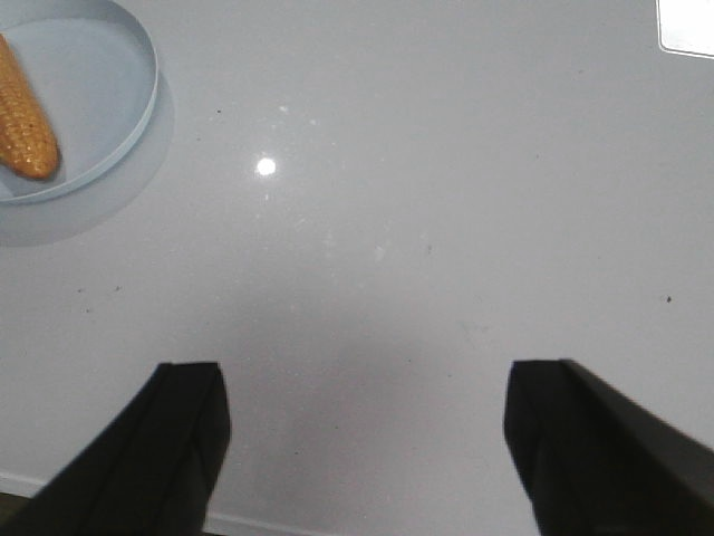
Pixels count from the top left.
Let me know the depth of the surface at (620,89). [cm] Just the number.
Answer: 40.7
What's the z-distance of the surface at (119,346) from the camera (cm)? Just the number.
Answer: 33.2
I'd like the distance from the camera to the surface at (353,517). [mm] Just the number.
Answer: 295
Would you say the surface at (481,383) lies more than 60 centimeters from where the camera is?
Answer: no
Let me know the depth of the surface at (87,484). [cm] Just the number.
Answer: 7.7
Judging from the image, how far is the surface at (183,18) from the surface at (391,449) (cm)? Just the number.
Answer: 35.6
